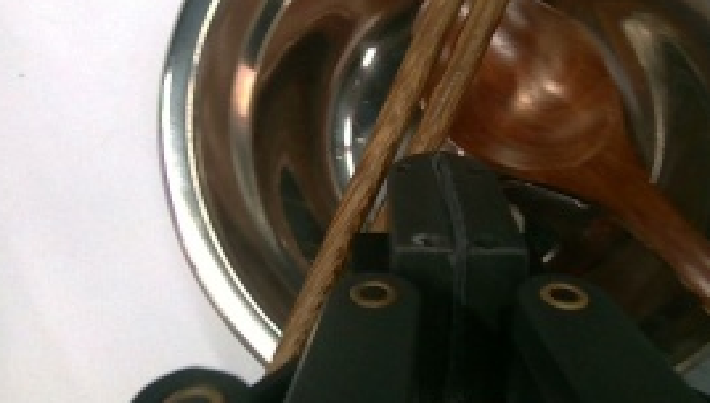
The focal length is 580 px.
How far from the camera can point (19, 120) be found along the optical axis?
184 millimetres

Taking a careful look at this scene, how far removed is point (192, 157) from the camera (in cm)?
12.2

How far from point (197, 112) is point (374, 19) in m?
0.056

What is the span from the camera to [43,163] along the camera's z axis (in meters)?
0.181

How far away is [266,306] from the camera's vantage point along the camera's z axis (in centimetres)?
11.7

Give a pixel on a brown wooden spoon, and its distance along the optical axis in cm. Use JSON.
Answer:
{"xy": [557, 104], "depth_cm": 13.3}

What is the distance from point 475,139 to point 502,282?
0.194ft

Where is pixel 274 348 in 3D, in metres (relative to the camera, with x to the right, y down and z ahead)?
(-0.015, 0.028, 0.112)

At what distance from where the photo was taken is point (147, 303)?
0.172 meters

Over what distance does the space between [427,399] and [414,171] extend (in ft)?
0.120

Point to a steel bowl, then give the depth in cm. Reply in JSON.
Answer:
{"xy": [215, 38], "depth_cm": 12.6}

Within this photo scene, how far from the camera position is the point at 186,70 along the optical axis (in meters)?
0.124

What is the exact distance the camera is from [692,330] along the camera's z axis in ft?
0.328

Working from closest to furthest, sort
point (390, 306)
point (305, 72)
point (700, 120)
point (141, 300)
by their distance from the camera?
point (390, 306)
point (700, 120)
point (305, 72)
point (141, 300)

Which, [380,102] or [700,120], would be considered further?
[380,102]

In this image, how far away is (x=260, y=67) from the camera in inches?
5.36

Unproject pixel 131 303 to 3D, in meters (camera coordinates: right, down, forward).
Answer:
(-0.065, 0.029, 0.172)

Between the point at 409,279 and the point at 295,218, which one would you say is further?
the point at 295,218

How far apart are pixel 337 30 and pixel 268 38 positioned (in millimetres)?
21
